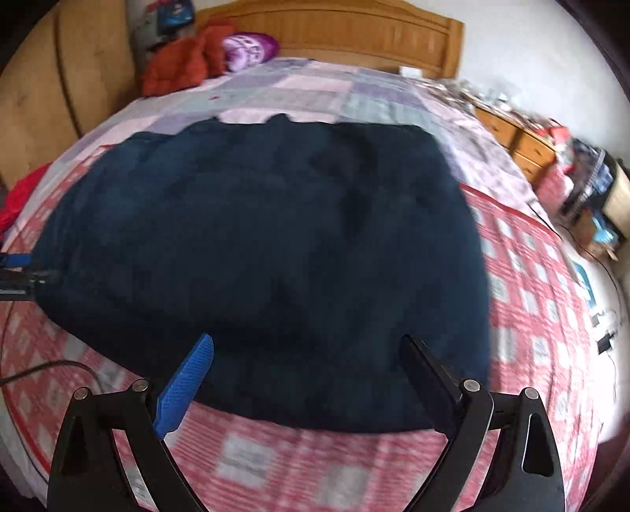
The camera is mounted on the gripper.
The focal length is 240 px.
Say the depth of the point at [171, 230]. 18.5 centimeters
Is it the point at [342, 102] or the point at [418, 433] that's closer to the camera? The point at [418, 433]
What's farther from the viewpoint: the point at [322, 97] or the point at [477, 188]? The point at [322, 97]
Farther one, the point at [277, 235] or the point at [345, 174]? The point at [345, 174]
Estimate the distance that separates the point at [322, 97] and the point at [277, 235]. 75.1 centimeters
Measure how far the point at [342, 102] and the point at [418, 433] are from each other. 83.7 centimeters
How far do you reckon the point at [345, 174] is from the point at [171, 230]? 16.5 centimeters
